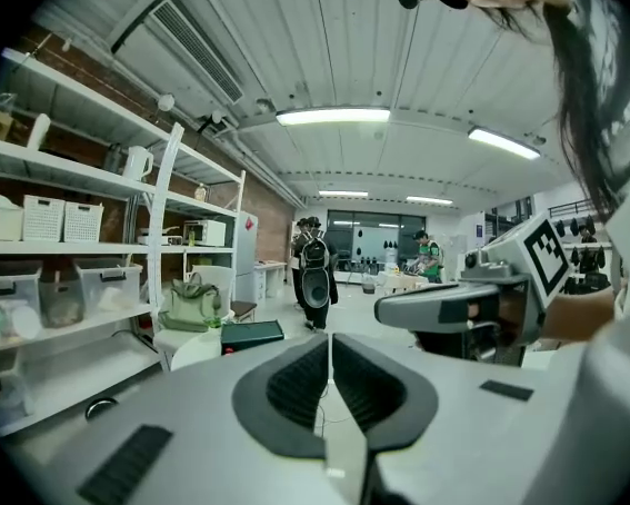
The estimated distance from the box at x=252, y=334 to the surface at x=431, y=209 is 18.2 feet.
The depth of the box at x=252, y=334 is 2.0 feet.
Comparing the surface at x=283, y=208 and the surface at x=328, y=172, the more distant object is the surface at x=283, y=208.
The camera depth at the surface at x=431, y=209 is 14.2 feet.
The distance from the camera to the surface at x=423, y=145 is 6.6 feet.
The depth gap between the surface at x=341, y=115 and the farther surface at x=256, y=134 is 3.1 feet.
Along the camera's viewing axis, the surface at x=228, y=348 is 1.7 feet out.
